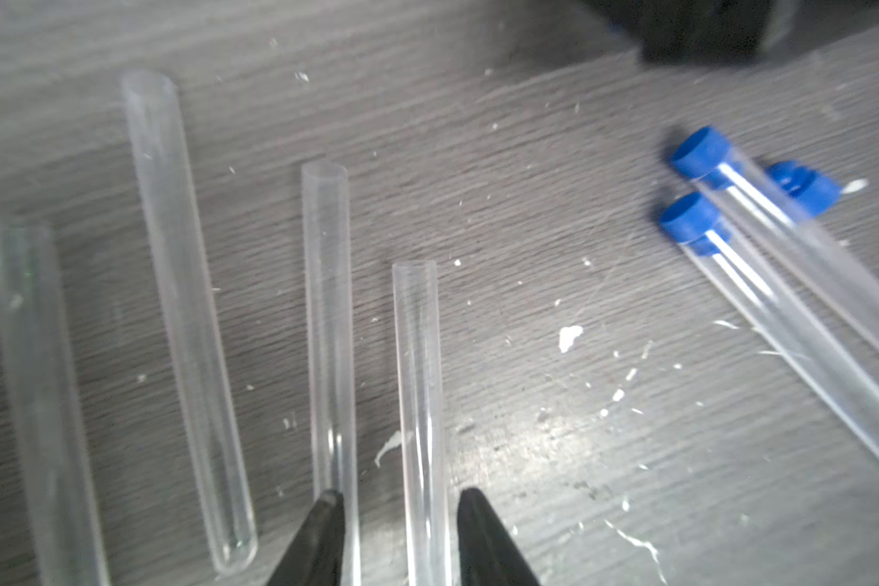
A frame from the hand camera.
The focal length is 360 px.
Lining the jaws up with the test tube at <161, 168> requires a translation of 3.1 inches to the left and 2.9 inches up.
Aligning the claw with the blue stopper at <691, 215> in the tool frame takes 4.2 inches to the right and 2.3 inches up.
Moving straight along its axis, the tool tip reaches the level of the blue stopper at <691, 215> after 2.6 inches.
